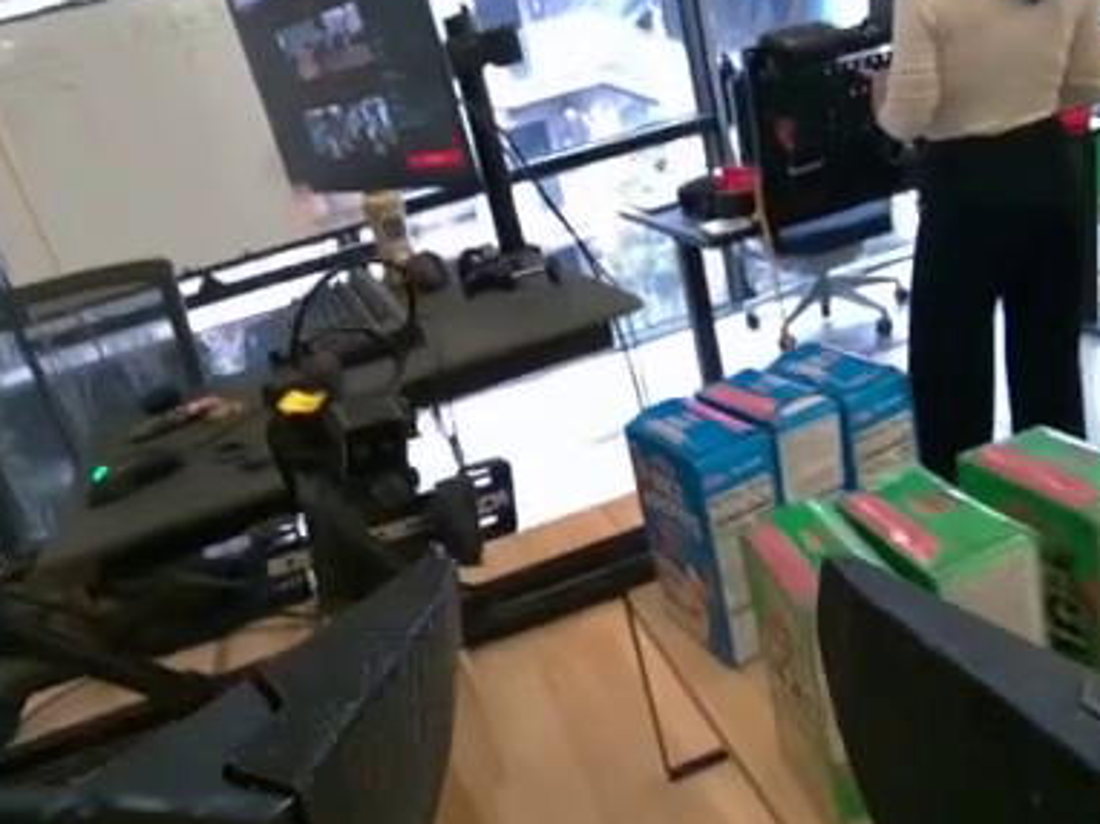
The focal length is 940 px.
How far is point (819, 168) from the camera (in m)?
2.443
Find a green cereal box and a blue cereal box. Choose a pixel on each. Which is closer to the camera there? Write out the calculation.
Green cereal box: at (957, 548), depth: about 32.4 cm
Blue cereal box: at (758, 399), depth: about 47.6 cm
Depths: 32.4 < 47.6
Answer: green cereal box
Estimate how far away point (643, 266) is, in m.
3.700
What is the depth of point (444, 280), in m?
1.523
